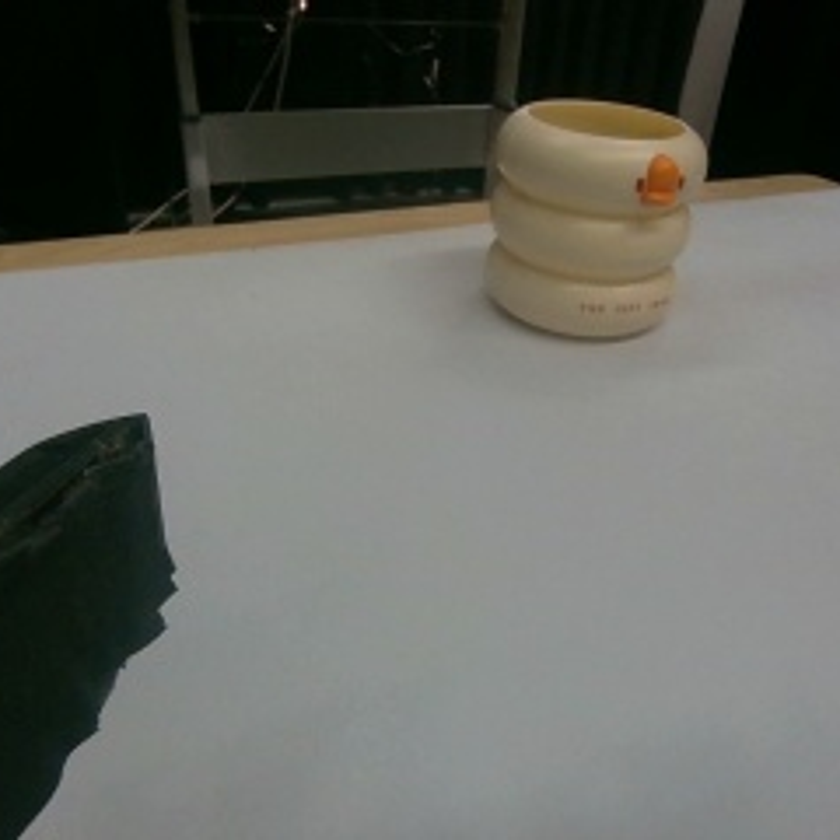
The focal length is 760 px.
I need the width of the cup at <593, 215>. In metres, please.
0.096 m.

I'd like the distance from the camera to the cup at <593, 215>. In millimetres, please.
350 mm.

